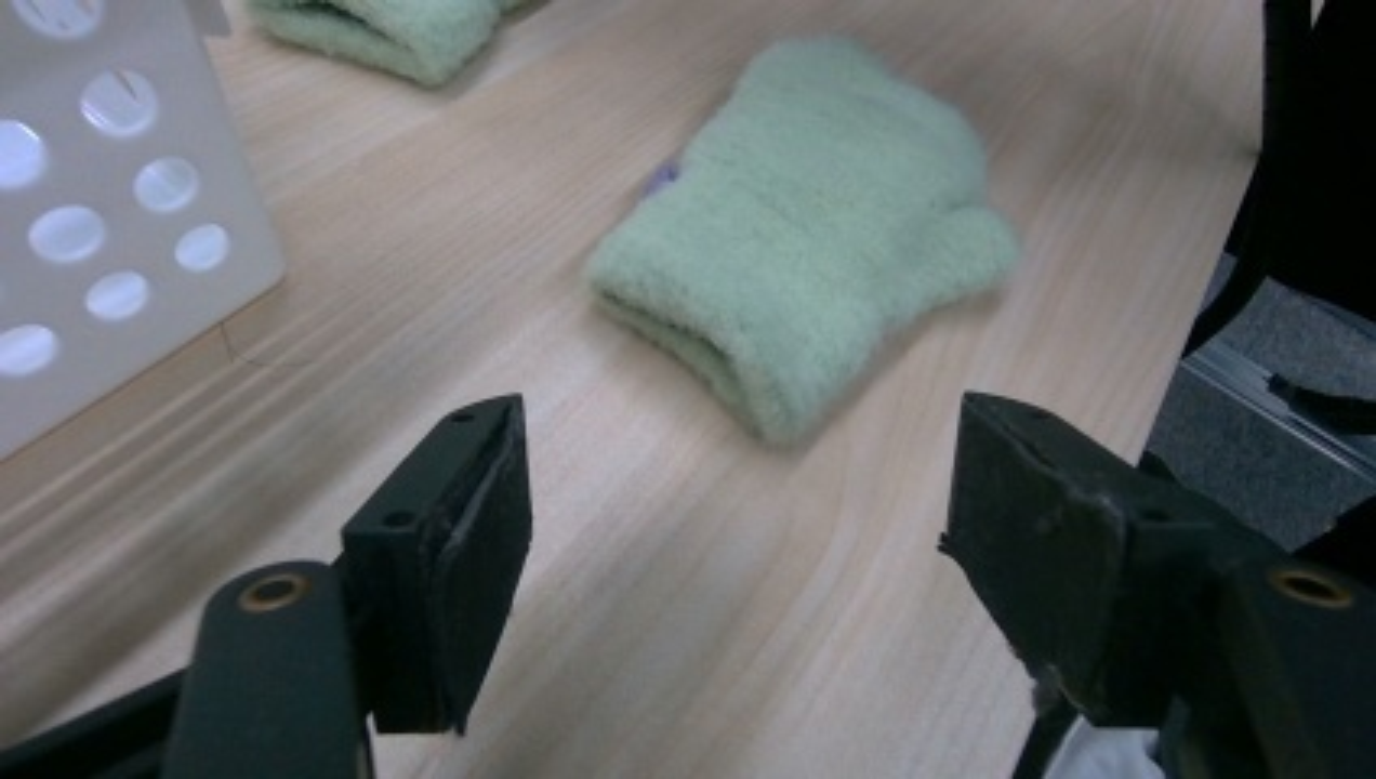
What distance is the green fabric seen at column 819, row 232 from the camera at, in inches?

About 6.3 inches

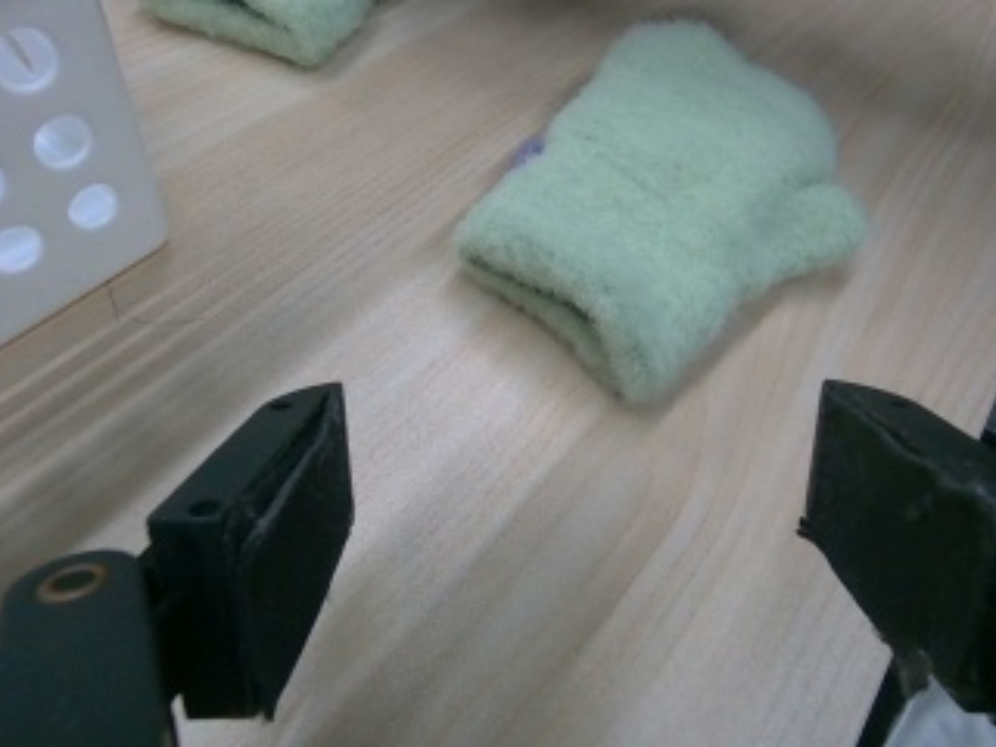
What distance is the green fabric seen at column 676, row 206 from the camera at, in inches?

About 6.3 inches

